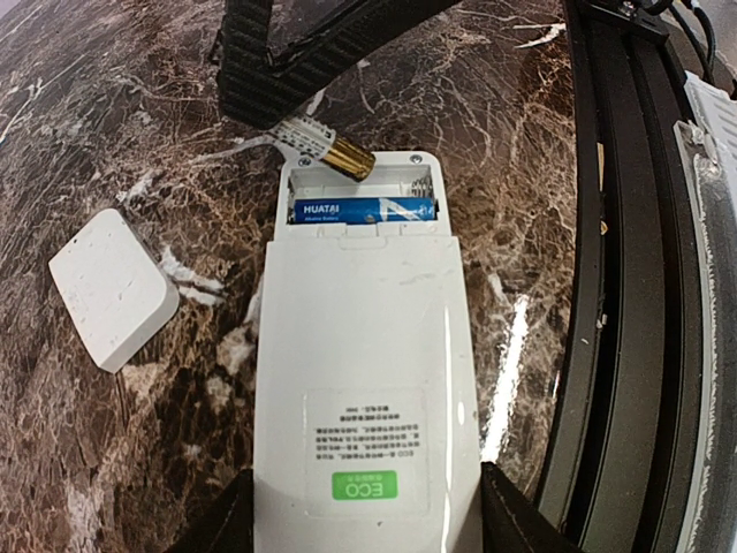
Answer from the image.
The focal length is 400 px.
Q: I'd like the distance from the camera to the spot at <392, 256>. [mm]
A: 106 millimetres
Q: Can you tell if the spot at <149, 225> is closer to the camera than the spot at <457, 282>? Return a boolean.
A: false
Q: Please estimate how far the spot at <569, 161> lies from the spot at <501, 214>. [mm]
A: 44 millimetres
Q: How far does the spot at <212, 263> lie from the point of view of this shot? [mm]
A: 127 millimetres
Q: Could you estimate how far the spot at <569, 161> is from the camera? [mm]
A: 139 millimetres
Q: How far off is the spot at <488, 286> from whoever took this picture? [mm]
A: 119 millimetres
